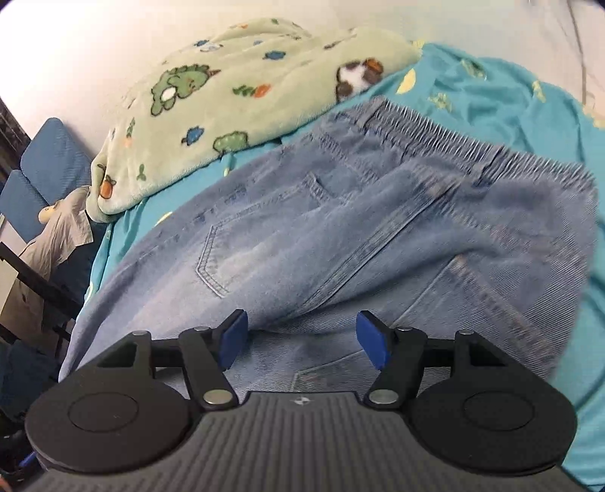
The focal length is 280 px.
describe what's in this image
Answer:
A black gripper with blue tips faces a blue denim garment laid on turquoise bedding, with a pale green patterned blanket behind it and a blue chair off to the left.
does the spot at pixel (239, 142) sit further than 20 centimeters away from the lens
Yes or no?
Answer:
yes
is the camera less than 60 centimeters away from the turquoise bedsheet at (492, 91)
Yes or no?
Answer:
yes
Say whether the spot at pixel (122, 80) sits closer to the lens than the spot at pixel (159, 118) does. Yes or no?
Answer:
no
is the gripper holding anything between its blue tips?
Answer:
No, nothing between them.
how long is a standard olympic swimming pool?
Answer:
An Olympic pool is 50 metres long.
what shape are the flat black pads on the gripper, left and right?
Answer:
They're roughly round discs.
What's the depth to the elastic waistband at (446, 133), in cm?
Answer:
about 23.0 centimeters
